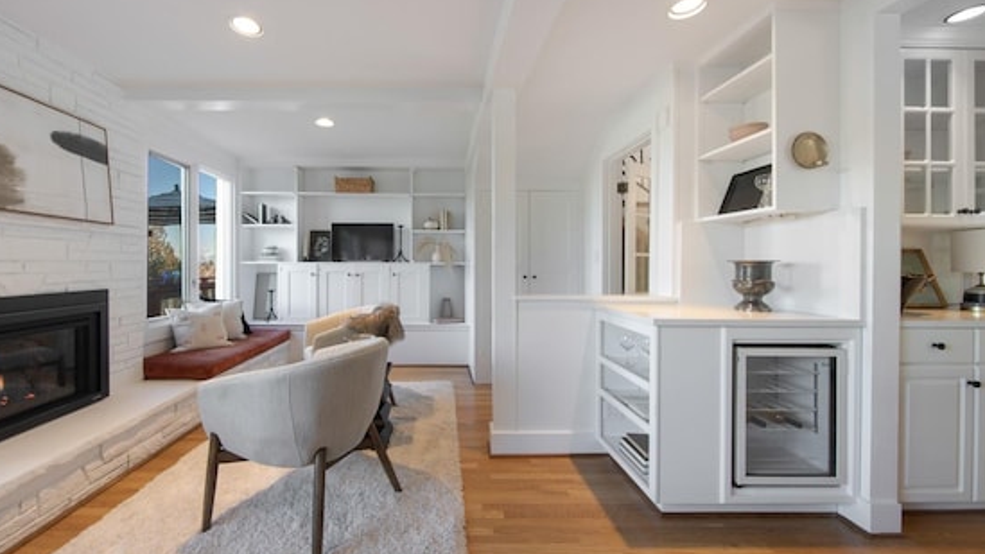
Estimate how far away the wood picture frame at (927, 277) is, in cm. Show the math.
Opposite edges: (921, 248), (921, 308)
Physical size ≈ 31.7 cm
Size in pixels = 308 − 248 = 60 px
Focal length ≈ 420 px
Distance = focal length × physical size ÷ size in pixels = 420 × 31.7 ÷ 60 = 221.9 cm
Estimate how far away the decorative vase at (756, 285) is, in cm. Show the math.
Opposite edges: (753, 259), (753, 311)
Physical size ≈ 26.2 cm
Size in pixels = 311 − 259 = 52 px
Distance = focal length × physical size ÷ size in pixels = 420 × 26.2 ÷ 52 = 211.6 cm
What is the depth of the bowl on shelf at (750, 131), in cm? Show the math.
Opposite edges: (728, 135), (768, 123)
Physical size ≈ 20.9 cm
Size in pixels = √((768 − 728)² + (135 − 123)²) = 42 px
Distance = focal length × physical size ÷ size in pixels = 420 × 20.9 ÷ 42 = 209.0 cm
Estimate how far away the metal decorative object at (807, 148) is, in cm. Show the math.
Opposite edges: (790, 150), (828, 150)
Physical size ≈ 17.2 cm
Size in pixels = 828 − 790 = 38 px
Distance = focal length × physical size ÷ size in pixels = 420 × 17.2 ÷ 38 = 190.1 cm
